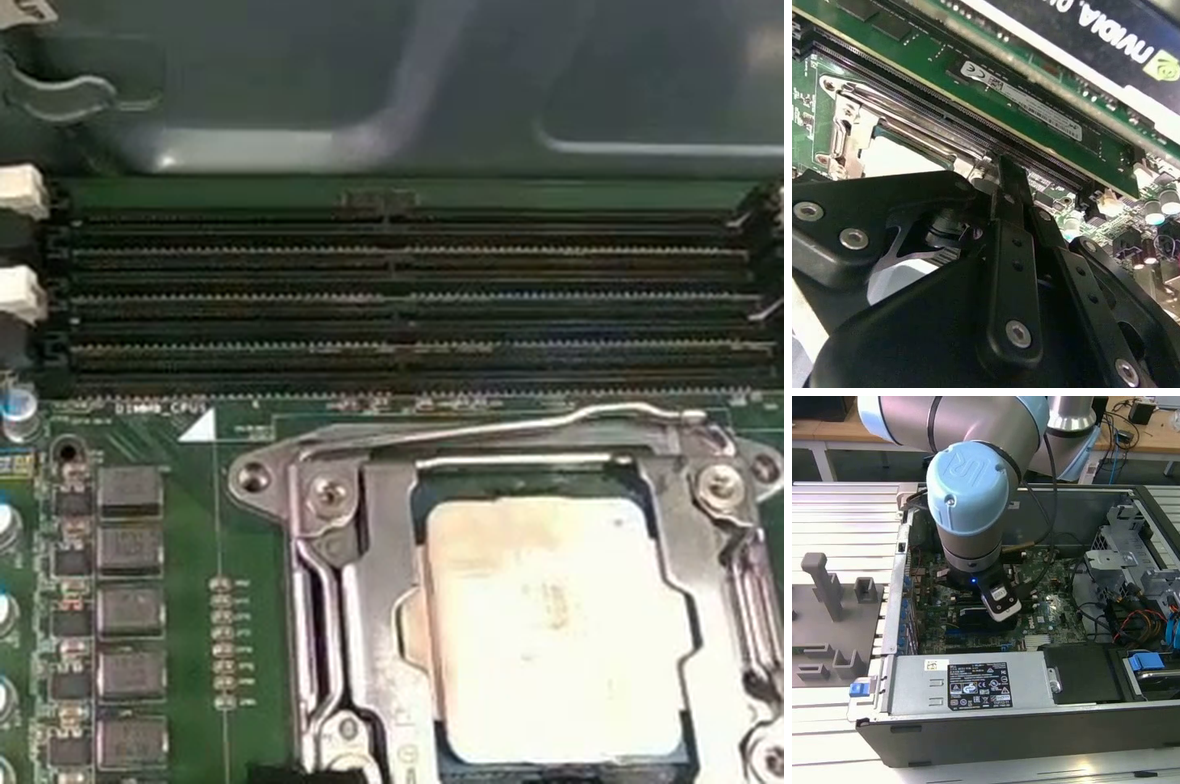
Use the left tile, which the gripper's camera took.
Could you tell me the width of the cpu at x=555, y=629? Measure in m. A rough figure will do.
About 0.05 metres
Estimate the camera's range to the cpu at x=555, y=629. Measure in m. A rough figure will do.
About 0.17 metres
